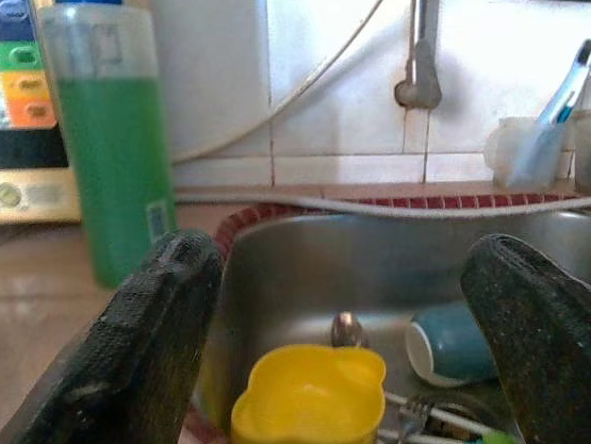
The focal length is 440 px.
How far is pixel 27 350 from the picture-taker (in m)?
0.225

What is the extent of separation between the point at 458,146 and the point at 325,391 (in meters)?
0.334

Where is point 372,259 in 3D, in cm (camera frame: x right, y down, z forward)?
(8.4, 4.0, 46.6)

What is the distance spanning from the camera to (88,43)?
234 millimetres

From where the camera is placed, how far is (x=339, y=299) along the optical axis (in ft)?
1.564

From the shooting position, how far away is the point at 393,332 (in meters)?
0.467

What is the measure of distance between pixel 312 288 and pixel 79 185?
26.6 centimetres

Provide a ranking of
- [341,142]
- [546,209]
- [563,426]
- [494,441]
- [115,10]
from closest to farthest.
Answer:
[563,426], [115,10], [494,441], [546,209], [341,142]

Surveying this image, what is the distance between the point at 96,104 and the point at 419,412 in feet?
1.142

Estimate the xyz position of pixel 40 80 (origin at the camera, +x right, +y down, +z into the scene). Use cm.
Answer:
(-17.9, -10.0, 31.0)

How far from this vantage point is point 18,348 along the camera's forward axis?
0.227 meters

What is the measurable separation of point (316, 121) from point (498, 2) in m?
0.240

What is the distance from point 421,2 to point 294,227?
0.264m

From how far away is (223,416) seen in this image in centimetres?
27.3

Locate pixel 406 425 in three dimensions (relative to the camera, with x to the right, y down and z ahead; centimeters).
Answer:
(9.6, 17.6, 36.7)

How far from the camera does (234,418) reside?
0.936ft

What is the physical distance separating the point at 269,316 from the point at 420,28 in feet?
1.103

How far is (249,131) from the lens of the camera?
0.499 m

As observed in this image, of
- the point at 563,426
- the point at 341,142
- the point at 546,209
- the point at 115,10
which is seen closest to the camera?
the point at 563,426

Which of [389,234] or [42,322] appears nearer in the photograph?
[42,322]

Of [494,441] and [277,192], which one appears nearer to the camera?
[494,441]

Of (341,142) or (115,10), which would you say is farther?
(341,142)

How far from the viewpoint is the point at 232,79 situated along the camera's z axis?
48.3cm
